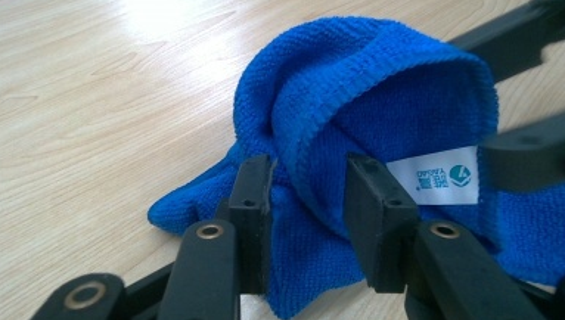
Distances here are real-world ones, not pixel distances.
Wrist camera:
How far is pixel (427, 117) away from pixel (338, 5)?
203 millimeters.
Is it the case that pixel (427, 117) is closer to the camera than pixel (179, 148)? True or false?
True.
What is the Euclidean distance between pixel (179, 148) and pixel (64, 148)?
68 millimeters.
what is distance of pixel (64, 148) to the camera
184 millimeters.
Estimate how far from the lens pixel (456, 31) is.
274 millimeters.
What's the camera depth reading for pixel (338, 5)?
299 millimeters.
